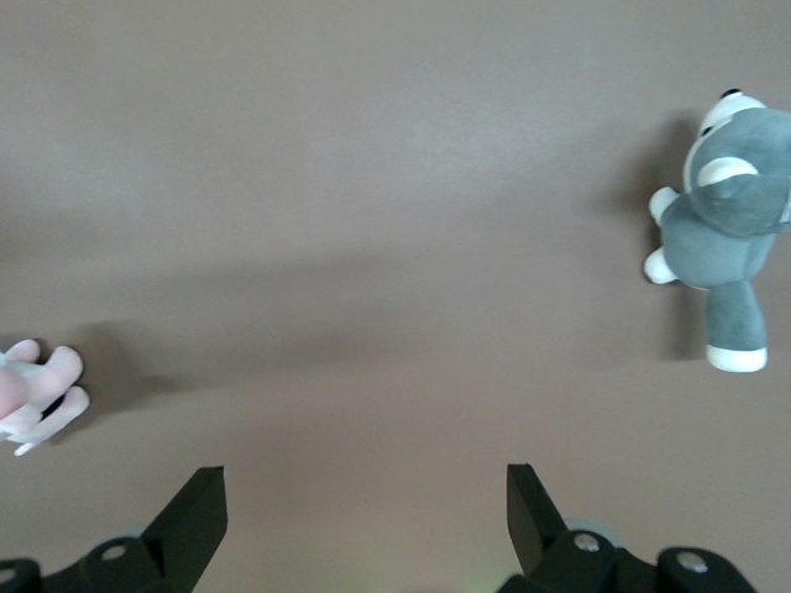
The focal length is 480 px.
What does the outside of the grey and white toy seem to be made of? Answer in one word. Fabric
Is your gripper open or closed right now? My gripper is open, with its two fingers spread well apart.
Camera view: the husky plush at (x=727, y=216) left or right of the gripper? Right
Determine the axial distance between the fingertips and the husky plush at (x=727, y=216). 0.281 m
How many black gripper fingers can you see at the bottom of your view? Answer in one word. Two
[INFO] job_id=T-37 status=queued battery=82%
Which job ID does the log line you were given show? The log line shows job ID T-37.
